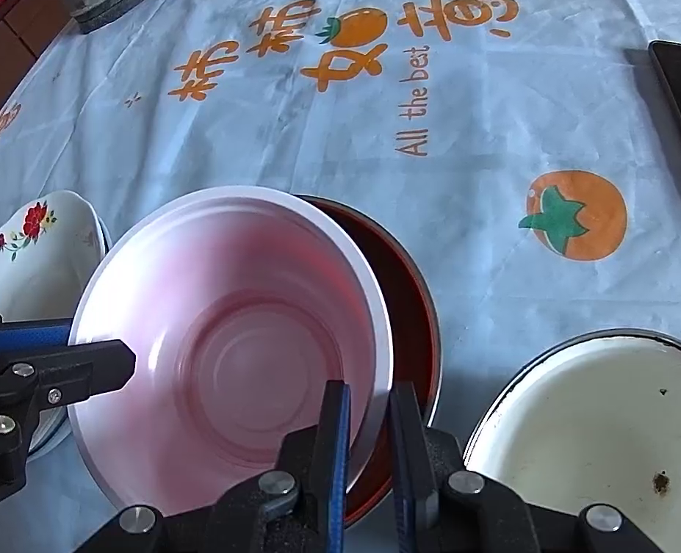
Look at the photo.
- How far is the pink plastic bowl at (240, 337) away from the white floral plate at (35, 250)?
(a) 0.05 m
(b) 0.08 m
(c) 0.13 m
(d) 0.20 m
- (d) 0.20 m
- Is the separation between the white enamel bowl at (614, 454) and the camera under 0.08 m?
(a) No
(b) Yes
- (a) No
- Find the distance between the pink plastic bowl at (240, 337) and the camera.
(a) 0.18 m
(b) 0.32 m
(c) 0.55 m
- (a) 0.18 m
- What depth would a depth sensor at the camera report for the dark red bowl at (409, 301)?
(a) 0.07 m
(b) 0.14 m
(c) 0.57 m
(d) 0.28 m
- (b) 0.14 m
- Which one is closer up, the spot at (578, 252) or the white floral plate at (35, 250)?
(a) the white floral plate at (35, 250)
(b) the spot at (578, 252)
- (b) the spot at (578, 252)
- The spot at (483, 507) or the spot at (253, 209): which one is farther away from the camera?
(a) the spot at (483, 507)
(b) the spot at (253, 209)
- (b) the spot at (253, 209)
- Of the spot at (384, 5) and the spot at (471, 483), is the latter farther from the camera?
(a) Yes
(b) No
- (b) No
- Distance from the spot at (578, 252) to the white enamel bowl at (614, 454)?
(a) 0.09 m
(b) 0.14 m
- (a) 0.09 m
